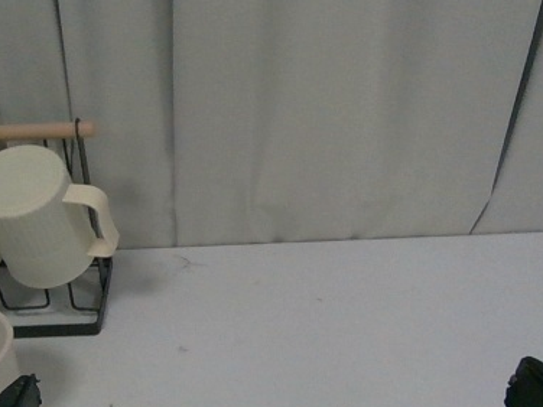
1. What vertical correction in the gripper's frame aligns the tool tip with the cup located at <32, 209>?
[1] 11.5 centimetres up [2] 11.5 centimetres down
2
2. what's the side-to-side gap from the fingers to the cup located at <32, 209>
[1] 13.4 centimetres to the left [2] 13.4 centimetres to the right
1
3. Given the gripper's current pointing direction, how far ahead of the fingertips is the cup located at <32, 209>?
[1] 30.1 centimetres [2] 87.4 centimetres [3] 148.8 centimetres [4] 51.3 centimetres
1
